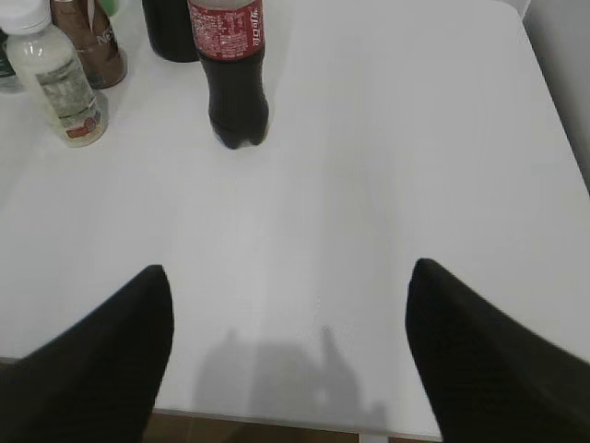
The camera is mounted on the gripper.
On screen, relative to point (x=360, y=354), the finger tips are higher.
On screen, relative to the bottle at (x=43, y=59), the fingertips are lower.
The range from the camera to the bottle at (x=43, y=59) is 14.7 inches.
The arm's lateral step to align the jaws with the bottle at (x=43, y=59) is 7.8 inches left.
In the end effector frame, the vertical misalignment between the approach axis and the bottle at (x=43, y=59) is 1.1 inches up.
